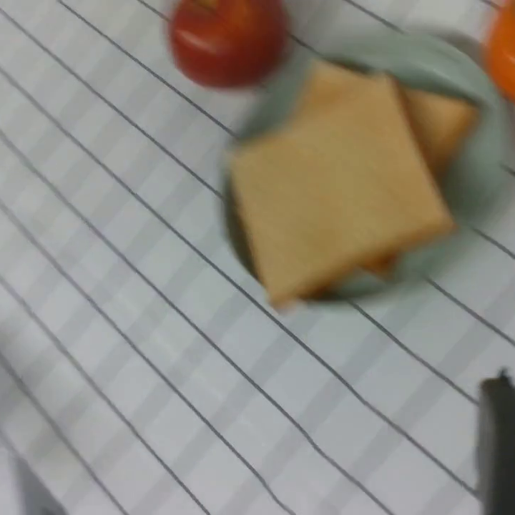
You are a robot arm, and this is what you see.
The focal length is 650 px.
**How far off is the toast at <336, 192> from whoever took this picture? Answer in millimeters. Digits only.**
388

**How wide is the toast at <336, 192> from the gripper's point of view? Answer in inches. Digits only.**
4.7

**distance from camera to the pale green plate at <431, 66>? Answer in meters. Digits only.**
0.405

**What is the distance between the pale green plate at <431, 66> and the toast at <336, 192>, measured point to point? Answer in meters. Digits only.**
0.101

